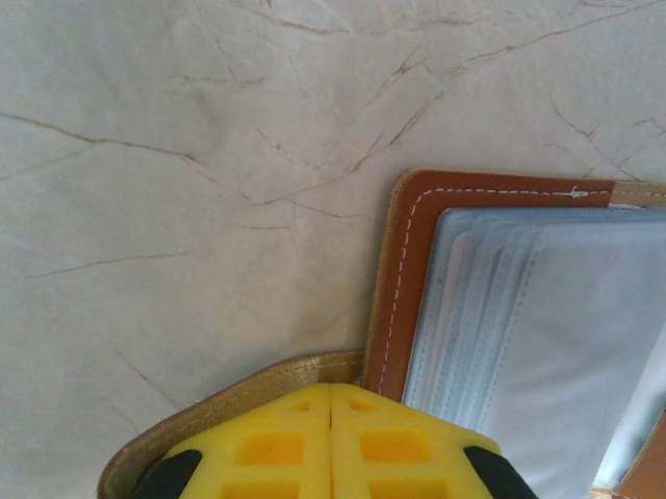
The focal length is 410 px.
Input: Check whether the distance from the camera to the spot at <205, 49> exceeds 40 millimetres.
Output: yes
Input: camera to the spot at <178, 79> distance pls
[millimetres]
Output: approximately 60 millimetres
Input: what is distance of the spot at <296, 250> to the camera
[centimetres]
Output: approximately 8 centimetres
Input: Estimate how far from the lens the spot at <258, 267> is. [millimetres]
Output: approximately 76 millimetres
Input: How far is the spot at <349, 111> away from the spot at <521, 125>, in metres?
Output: approximately 0.04 metres
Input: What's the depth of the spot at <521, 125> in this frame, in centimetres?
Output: approximately 8 centimetres
